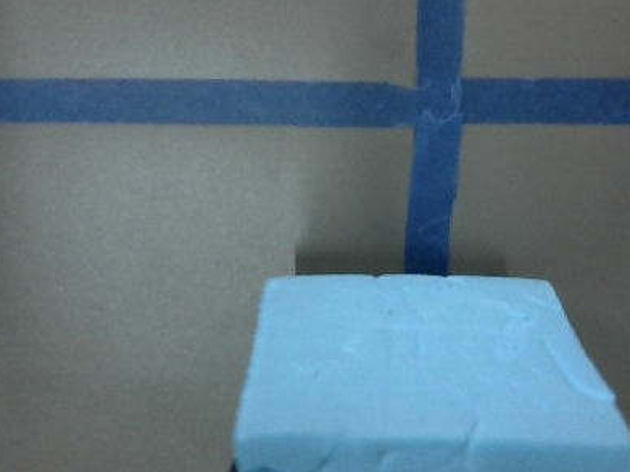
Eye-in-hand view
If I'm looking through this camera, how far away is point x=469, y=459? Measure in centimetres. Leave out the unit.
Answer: 11.3
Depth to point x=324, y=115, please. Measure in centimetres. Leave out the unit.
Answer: 16.4
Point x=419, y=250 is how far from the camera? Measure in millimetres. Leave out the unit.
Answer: 172
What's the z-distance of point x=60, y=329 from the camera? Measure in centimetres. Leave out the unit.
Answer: 18.9
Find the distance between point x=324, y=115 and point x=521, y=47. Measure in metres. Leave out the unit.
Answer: 0.045
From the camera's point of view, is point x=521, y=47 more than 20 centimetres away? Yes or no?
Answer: No.
